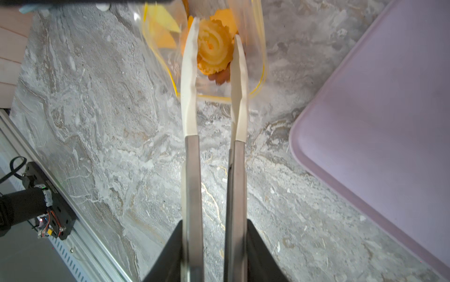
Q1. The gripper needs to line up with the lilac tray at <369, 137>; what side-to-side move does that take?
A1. right: 15.8 cm

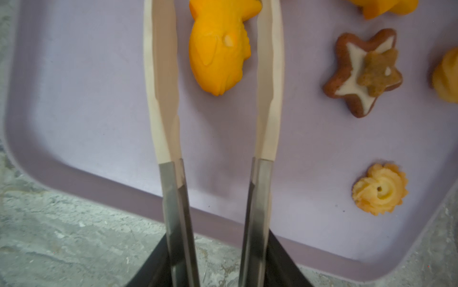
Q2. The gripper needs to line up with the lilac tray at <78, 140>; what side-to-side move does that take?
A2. left: 9.9 cm

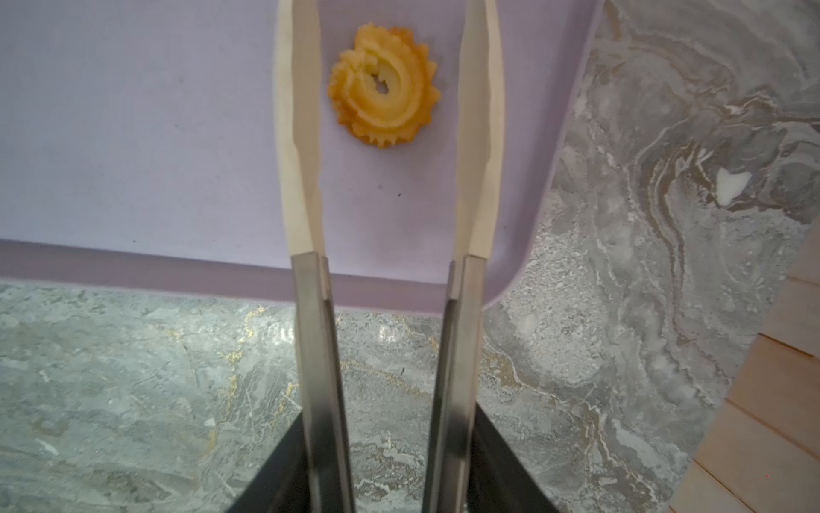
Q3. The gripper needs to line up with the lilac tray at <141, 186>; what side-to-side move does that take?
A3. left: 10.7 cm

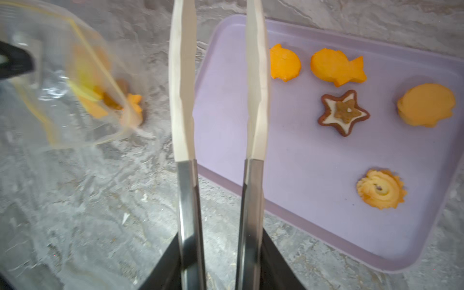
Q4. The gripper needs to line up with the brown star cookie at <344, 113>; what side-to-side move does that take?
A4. right: 13.3 cm

